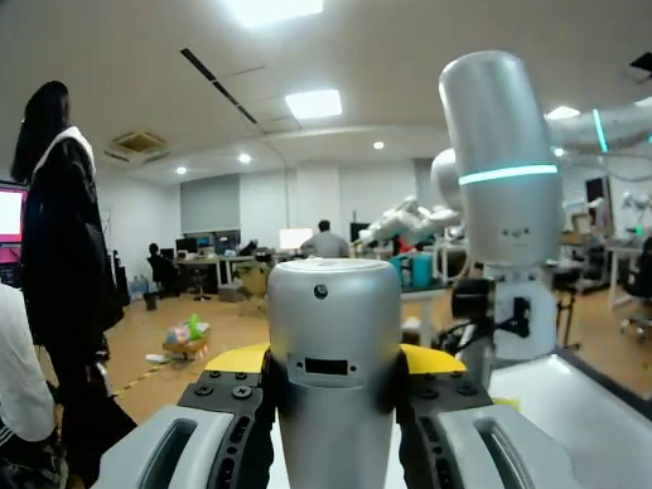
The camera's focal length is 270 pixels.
From the viewpoint of this shot, is the probe at (334, 300) under 0.03m away?

no

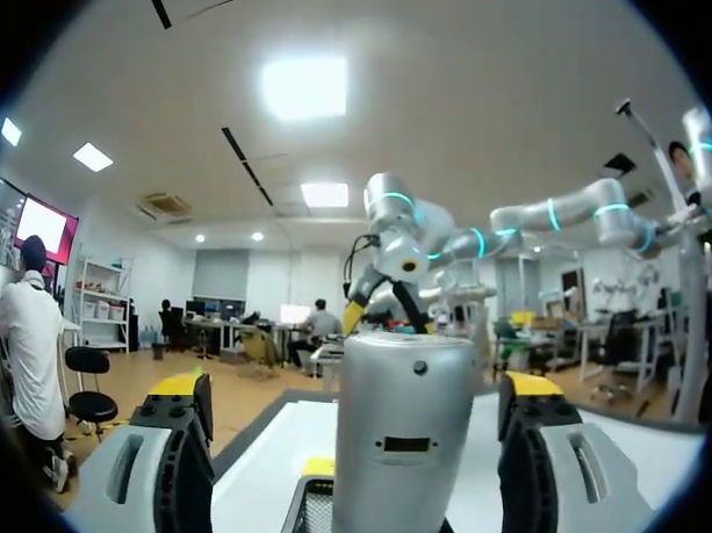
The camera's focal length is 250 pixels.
From the viewpoint of this shot, is the spot at pixel (163, 222) under 2m away?

no

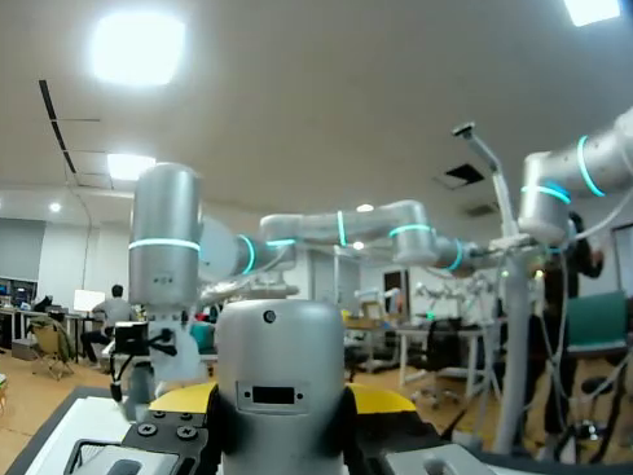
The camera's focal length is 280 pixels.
From the viewpoint of this shot, is the spot at pixel (416, 183) under 1.4m away?

no

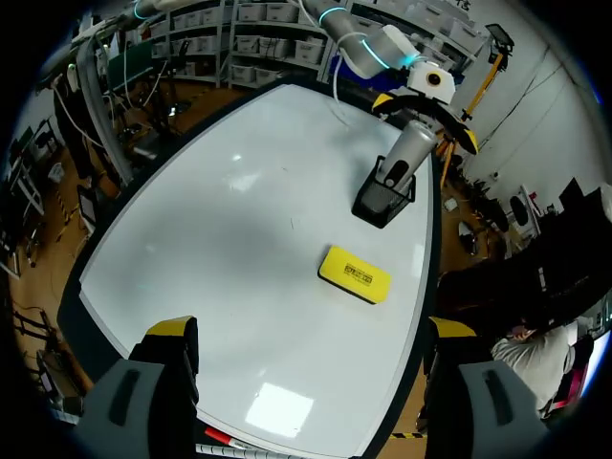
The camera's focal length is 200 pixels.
From the viewpoint of this shot, is the spot at pixel (304, 376) under 0.3m away?

yes

